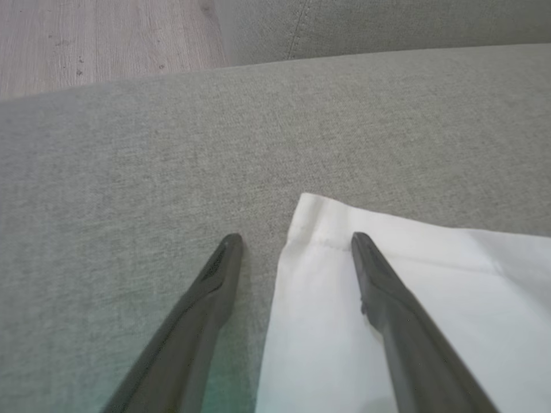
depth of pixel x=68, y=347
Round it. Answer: around 4 inches
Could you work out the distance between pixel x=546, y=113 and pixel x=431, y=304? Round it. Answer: around 5 inches
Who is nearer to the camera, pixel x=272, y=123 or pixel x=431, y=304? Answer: pixel x=431, y=304
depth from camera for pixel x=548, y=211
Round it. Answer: around 5 inches
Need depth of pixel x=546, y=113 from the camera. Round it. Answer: around 6 inches
